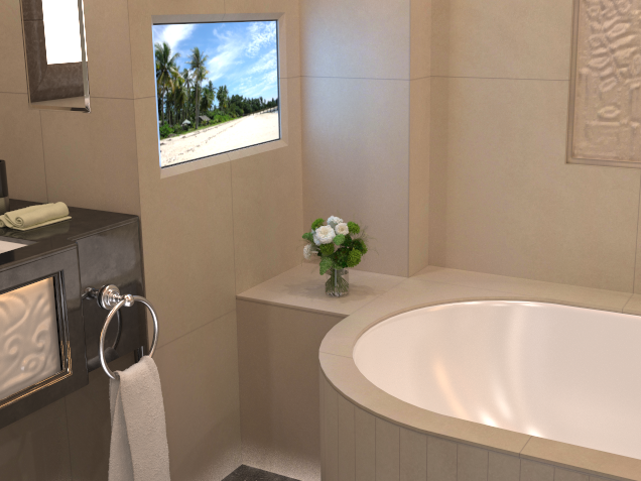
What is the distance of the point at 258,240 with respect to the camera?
266 centimetres

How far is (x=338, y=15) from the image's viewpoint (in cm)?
265

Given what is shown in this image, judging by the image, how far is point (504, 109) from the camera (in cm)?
261

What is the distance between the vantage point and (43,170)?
2329 millimetres

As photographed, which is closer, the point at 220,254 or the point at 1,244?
the point at 1,244

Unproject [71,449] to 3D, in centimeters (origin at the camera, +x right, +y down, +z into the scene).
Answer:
(-69, 58, 253)

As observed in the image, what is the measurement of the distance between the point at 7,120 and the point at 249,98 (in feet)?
2.16

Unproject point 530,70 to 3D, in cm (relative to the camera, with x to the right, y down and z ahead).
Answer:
(60, -49, 254)

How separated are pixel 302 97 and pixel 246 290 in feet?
2.07

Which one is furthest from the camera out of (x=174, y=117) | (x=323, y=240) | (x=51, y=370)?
(x=323, y=240)

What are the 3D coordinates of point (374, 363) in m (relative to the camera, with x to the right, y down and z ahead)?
(0.14, 0.32, 2.34)

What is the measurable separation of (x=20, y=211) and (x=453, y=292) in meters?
1.20

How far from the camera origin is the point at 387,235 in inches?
108

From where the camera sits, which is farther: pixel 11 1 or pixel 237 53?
pixel 237 53

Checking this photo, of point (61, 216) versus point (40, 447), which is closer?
point (61, 216)

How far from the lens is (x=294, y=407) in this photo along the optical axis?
2580 millimetres

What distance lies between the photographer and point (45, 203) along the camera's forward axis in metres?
2.35

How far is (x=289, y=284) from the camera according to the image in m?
2.68

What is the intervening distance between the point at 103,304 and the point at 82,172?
37cm

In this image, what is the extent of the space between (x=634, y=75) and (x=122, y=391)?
158 centimetres

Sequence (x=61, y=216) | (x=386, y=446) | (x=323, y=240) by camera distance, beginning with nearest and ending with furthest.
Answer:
(x=386, y=446)
(x=61, y=216)
(x=323, y=240)

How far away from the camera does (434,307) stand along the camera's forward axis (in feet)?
8.22

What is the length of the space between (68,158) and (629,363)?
1.57 m
